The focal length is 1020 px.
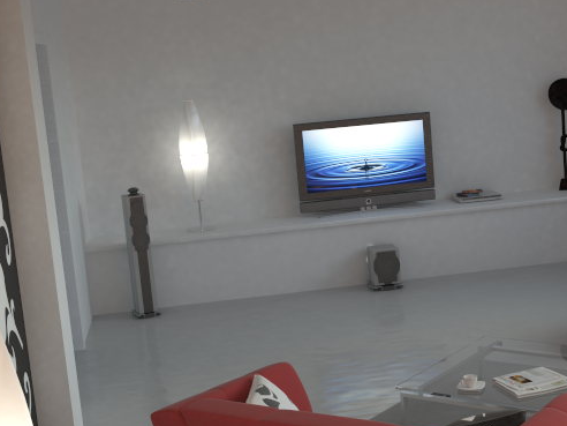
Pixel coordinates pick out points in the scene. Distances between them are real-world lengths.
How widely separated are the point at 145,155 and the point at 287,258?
68.1 inches

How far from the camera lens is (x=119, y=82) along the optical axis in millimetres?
9922

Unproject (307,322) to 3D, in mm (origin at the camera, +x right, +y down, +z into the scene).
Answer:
(201, 925, 8628)

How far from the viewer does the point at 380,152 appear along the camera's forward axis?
32.9 feet

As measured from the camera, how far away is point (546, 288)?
9042 mm

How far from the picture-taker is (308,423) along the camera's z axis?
13.8ft

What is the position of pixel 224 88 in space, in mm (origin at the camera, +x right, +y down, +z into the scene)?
(-578, -1217, 10027)

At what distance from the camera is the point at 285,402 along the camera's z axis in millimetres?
4828

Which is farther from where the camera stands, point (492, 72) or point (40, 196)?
point (492, 72)

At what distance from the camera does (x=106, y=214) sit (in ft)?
33.1

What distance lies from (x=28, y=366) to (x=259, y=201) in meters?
4.68

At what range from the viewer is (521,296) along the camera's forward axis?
884 cm

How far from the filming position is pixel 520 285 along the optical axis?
9.21 metres

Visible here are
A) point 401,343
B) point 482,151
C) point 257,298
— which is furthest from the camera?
point 482,151

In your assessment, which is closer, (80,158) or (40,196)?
(40,196)

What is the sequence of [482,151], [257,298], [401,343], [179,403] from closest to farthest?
[179,403] → [401,343] → [257,298] → [482,151]

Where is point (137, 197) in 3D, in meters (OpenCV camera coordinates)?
(-1.30, -0.13, 9.17)

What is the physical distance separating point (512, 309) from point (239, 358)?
235cm

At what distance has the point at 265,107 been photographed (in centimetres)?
1010

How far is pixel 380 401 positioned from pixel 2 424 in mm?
4080

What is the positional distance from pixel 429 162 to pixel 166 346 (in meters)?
3.39

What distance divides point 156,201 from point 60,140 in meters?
1.81
